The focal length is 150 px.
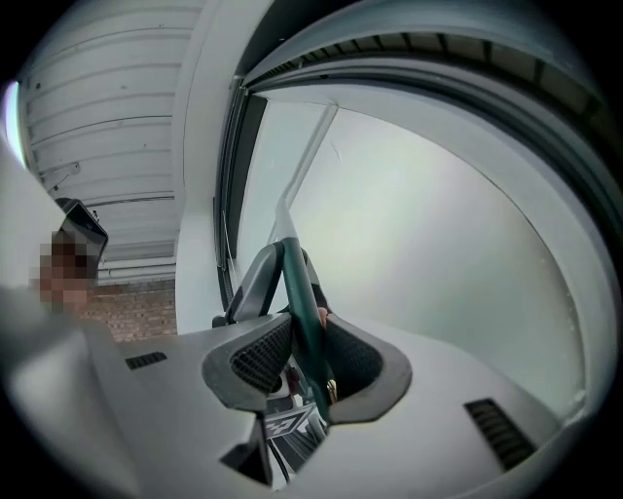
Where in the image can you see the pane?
[437, 224]

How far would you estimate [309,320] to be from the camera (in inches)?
3.76

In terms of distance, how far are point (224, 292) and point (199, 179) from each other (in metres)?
0.96

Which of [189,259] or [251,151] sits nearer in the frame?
[251,151]

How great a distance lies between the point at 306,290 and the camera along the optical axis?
0.10 m

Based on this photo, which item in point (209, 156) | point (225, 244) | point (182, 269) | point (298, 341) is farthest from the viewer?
point (209, 156)

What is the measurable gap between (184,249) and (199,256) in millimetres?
121

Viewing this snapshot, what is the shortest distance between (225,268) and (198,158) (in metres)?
0.93

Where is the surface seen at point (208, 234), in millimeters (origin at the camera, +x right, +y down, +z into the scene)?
(-736, -76, 958)

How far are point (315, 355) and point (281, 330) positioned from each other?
3.0cm

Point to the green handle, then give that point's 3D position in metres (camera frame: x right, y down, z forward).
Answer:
[296,293], at (-0.009, 0.035, 0.103)

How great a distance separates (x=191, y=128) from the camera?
719 millimetres

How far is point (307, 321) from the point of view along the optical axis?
0.10 m

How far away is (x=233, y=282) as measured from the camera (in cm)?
72.1

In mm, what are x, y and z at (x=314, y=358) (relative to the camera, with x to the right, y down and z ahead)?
(4, 76, 85)

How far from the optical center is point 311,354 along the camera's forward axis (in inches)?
3.38

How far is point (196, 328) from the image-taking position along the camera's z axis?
544 mm

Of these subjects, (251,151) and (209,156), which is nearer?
(251,151)

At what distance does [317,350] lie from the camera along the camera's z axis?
8.7 cm
